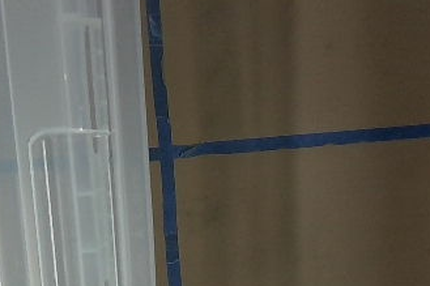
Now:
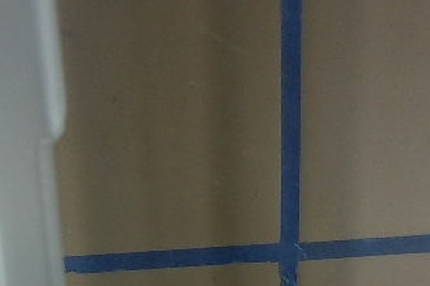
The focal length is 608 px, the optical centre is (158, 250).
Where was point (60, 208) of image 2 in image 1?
[324, 97]
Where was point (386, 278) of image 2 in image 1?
out of view
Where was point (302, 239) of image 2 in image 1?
out of view
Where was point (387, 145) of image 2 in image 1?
out of view
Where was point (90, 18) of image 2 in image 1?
out of view
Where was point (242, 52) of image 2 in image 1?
out of view
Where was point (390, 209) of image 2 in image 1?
out of view
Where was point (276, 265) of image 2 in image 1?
out of view
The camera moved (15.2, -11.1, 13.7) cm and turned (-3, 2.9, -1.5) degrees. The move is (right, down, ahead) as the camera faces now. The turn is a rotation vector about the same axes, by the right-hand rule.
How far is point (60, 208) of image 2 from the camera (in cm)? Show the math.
Match in image 1: (324, 97)
Lens distortion: small
With the camera's turn undone = (324, 97) rotated by (3, -2.9, 1.5) degrees = (298, 69)
Disparity in x = 298 - 60 = 238 px
Pixels from centre = 298 - 158 = 140 px
Depth = (focal length * move right - pixels from centre * move ahead) / disparity = (608 * 15.2 - 140 * 13.7) / 238 = (9241.6 - 1918) / 238 = 7323.6 / 238 = 30.8 cm
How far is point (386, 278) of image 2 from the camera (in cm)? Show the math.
Match in image 1: out of view, so can't triangulate
Estimated depth: about 33.0 cm
